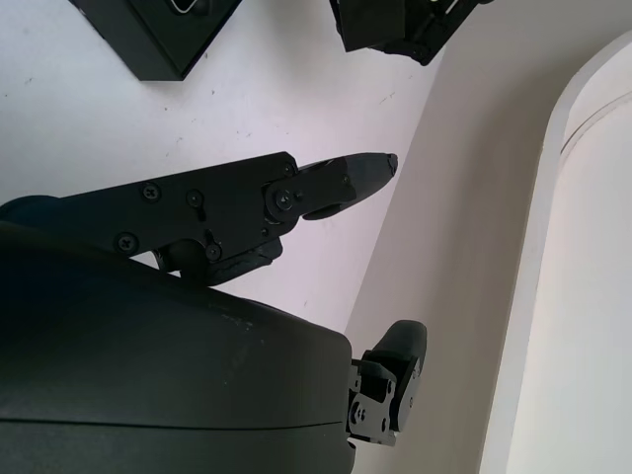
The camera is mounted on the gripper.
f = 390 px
nearer the camera? the pale wall at pixel [465, 197] or the spot at [196, 145]

The spot at [196, 145].

The spot at [484, 78] or the spot at [102, 60]: which one is nearer the camera?

The spot at [102, 60].

How far back from the lens is the spot at [459, 263]?

71.7 cm.

